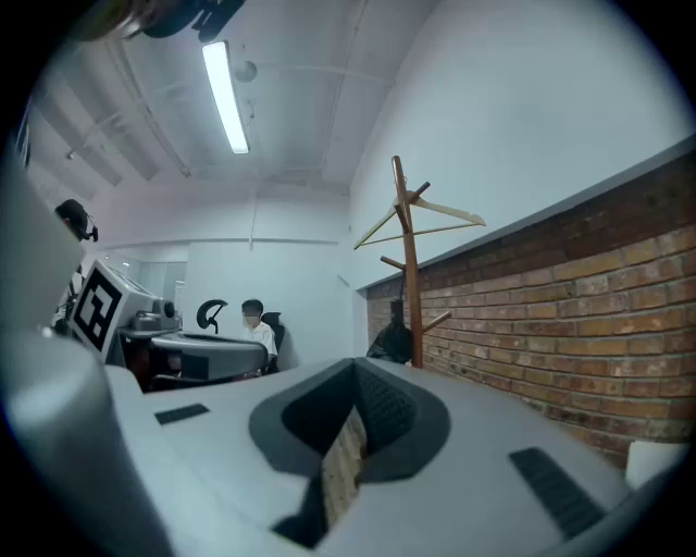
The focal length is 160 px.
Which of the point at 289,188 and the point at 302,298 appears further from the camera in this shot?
the point at 289,188

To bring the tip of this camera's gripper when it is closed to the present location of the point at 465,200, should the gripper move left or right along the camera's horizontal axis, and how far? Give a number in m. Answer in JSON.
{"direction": "right", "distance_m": 0.464}

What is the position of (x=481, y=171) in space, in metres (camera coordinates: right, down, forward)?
(0.477, -0.388, 0.451)

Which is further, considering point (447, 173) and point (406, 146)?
point (406, 146)

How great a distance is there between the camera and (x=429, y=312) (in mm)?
975

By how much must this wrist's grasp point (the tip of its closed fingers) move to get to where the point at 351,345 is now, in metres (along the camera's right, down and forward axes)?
(0.006, 0.871, 1.997)

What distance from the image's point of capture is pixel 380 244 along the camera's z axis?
1360 millimetres

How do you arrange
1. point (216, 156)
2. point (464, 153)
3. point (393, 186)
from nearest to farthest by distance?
point (464, 153) → point (393, 186) → point (216, 156)

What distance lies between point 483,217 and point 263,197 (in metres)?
2.70

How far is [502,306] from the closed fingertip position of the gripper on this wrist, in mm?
736

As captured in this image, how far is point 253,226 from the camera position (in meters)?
2.10

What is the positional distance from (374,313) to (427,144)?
5.415 feet

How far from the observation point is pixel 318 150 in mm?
1921

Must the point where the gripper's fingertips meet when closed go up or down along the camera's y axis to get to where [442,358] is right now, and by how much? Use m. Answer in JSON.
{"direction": "down", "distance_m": 0.421}

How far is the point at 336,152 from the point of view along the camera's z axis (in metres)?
1.88

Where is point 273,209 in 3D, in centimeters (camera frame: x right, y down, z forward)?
(-116.5, -99.8, 220.9)

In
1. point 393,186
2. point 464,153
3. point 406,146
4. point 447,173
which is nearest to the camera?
point 464,153

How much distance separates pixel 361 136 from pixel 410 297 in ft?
6.94

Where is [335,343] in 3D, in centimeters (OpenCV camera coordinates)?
(-21.6, 87.9, 206.5)

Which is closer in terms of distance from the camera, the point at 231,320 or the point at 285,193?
the point at 231,320

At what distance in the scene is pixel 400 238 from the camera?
1.05m

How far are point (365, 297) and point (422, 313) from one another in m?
1.16

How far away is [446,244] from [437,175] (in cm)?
35.5

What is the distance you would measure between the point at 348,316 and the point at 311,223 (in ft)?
4.67

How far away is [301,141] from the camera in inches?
69.66

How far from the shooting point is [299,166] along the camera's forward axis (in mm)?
2166

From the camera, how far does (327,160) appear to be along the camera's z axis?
201.2cm
